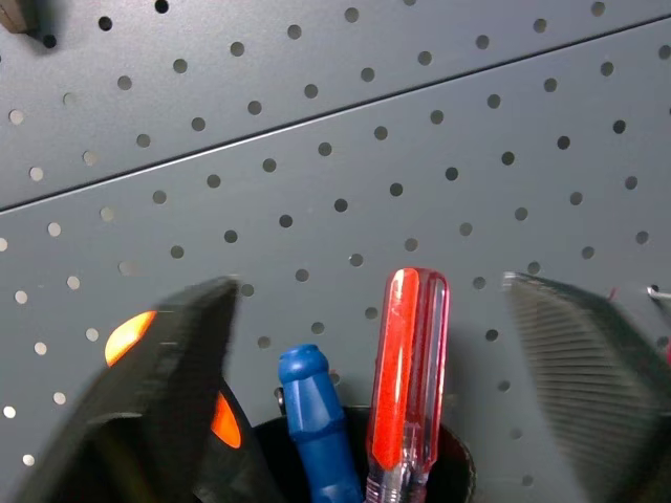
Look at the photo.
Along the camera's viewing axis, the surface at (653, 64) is two hundred two millimetres out.
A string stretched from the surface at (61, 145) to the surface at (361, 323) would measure one hundred eighty millimetres.
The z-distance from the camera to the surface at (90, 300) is two hundred twenty-one millimetres.
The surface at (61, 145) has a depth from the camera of two hundred ten millimetres.
